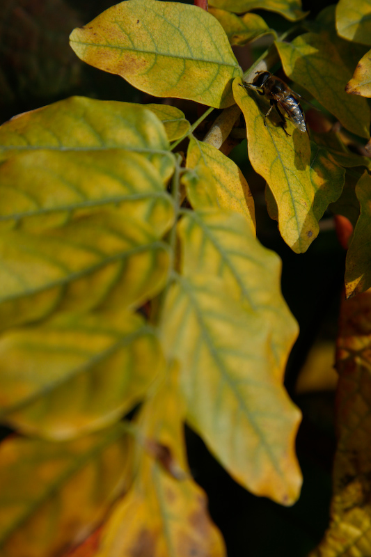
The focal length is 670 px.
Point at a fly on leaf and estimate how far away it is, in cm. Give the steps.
Position in the image: (279, 99)
Edges: (256, 73), (305, 131)
Size in the image = √((305 − 256)² + (131 − 73)²) = 76 px
Real size ≈ 1.4 cm
Distance from the camera = focal length × real size ÷ size in the image = 670 × 1.4 ÷ 76 = 12.3 cm
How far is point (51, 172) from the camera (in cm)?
9.4
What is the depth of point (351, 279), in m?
0.122
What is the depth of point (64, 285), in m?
0.085
